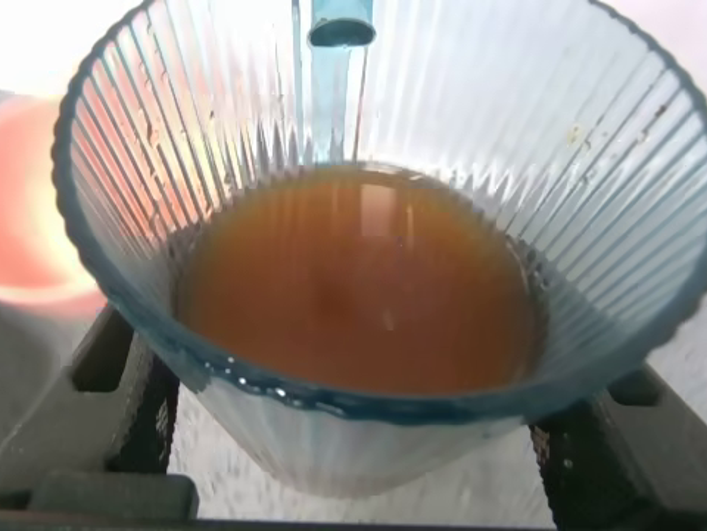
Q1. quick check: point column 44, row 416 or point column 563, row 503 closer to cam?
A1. point column 44, row 416

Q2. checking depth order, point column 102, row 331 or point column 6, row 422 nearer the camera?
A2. point column 102, row 331

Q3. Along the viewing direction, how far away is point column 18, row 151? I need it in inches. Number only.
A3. 10.6

